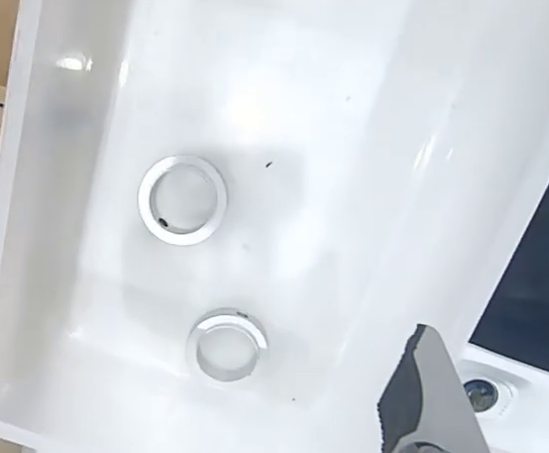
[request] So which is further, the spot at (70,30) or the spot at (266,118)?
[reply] spot at (266,118)
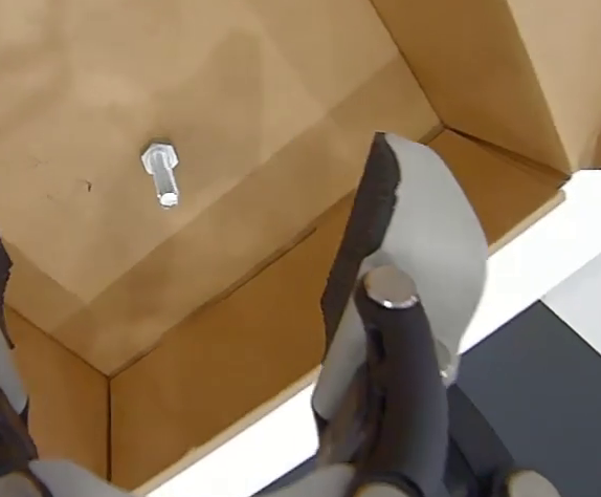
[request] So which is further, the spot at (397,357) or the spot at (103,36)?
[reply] spot at (103,36)
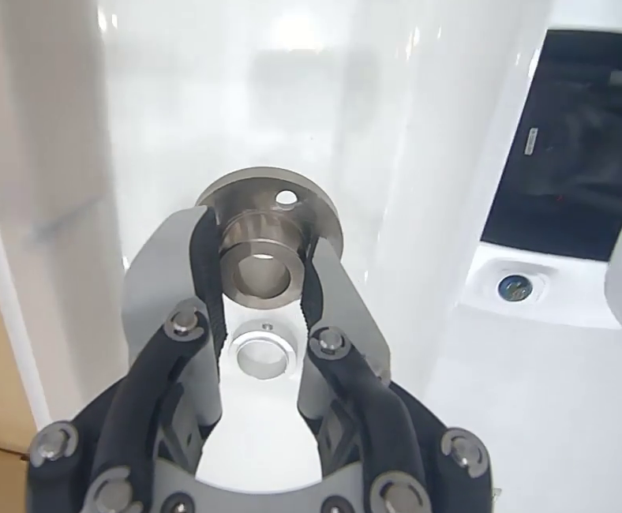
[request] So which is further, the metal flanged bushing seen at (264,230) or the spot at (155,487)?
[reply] metal flanged bushing seen at (264,230)
